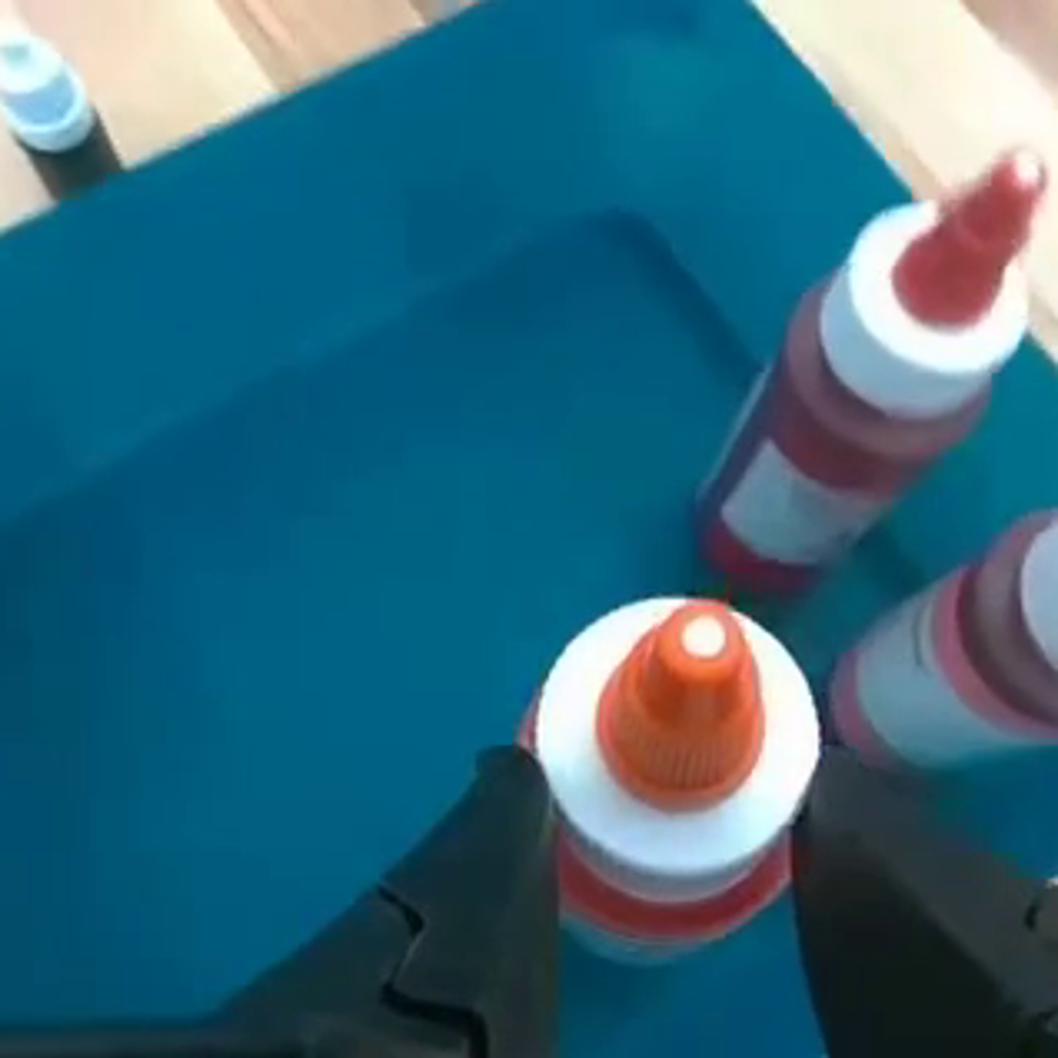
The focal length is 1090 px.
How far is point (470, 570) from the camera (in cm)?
24.3
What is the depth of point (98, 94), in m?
0.272
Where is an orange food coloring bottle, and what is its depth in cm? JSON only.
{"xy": [663, 763], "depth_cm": 9.4}
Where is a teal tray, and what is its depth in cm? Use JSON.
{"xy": [134, 600], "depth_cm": 23.5}
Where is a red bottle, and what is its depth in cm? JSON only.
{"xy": [873, 367], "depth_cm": 15.8}
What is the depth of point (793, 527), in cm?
20.6
